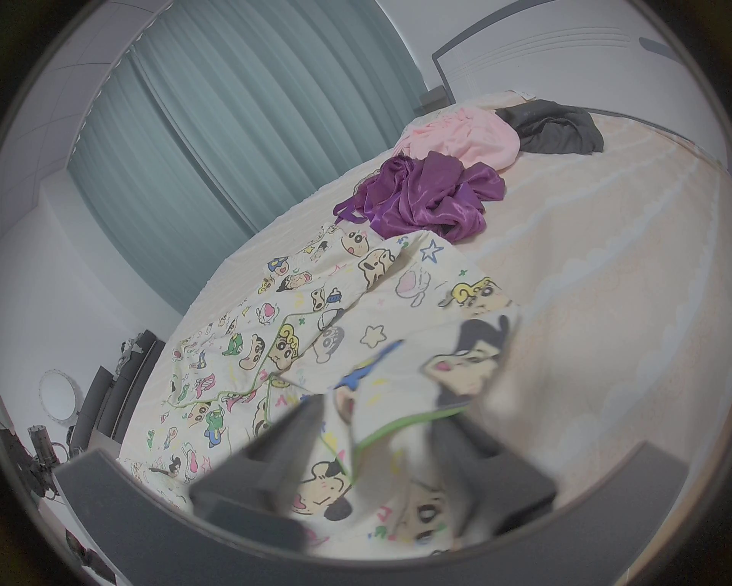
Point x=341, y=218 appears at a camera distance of 40 centimetres.
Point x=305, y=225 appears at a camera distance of 56 centimetres.
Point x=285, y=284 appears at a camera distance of 30 centimetres.
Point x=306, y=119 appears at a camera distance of 104 centimetres.
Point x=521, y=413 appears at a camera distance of 7 centimetres.
